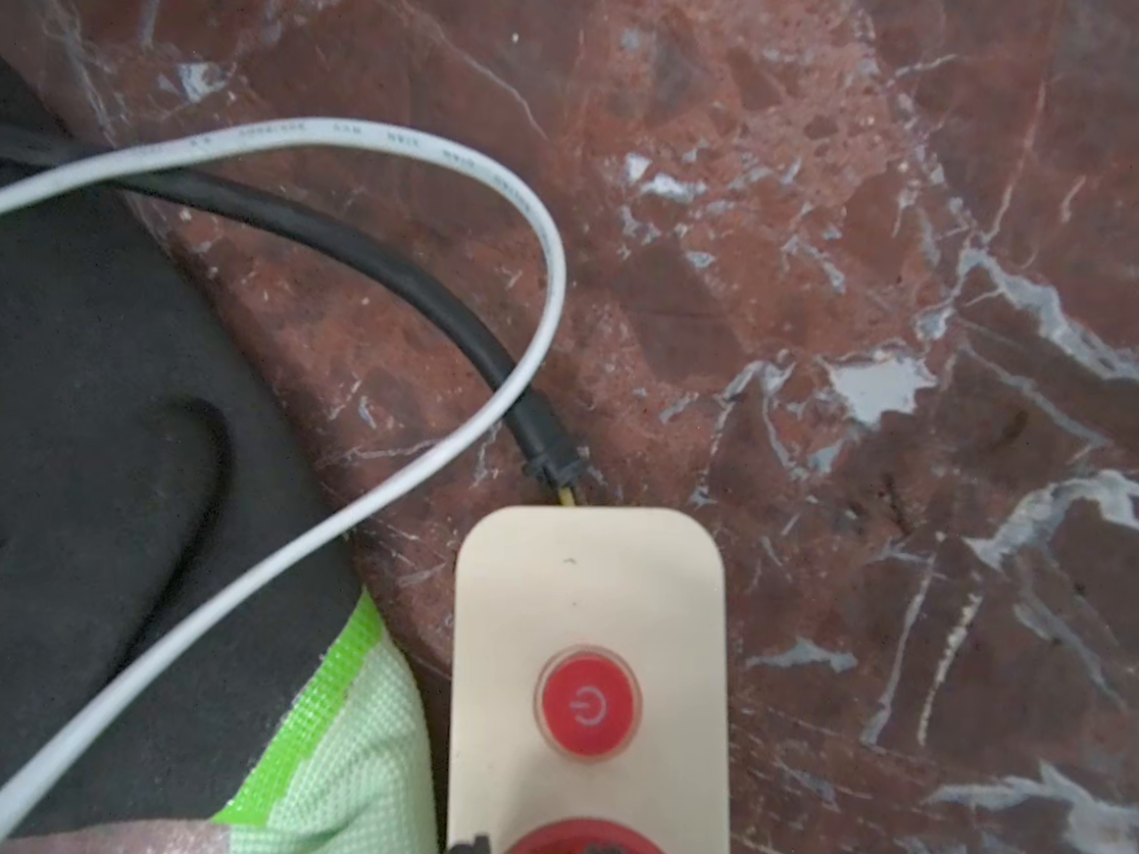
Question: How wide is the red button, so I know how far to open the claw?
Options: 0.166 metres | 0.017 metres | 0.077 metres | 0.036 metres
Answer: 0.017 metres

